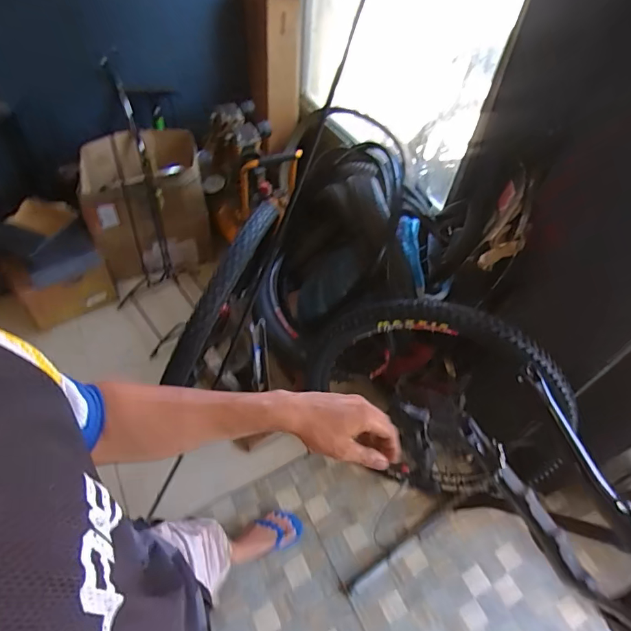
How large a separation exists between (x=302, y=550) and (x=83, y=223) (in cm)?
137.3

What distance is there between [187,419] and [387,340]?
81.0 cm

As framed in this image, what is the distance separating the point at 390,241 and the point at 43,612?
1.11m

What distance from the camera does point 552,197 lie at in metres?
0.99

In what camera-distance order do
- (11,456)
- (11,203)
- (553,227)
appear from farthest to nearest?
(11,203) > (553,227) > (11,456)

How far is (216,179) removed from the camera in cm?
171.5

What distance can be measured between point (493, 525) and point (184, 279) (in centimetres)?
150.6

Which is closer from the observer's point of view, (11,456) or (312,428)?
(11,456)

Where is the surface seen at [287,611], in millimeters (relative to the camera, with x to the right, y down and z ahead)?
(-81, 852, 1254)

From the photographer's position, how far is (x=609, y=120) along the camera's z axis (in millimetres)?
896

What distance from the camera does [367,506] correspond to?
4.591 feet

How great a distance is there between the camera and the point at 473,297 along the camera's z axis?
109.4cm

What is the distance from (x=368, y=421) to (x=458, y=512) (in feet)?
3.62

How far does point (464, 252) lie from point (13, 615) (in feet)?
3.76

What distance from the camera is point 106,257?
5.722 ft

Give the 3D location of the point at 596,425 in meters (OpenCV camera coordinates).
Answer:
(0.708, 0.276, 1.097)

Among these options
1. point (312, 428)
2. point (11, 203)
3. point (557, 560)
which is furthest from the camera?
point (11, 203)

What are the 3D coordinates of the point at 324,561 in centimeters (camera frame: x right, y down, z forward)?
(2.9, 74.6, 132.4)

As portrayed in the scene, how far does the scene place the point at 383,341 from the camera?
121.3 centimetres

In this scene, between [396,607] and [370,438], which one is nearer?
[370,438]

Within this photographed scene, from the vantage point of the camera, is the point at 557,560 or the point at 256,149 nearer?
the point at 557,560

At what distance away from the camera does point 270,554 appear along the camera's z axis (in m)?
1.33

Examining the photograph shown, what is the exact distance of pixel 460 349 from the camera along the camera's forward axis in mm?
1292
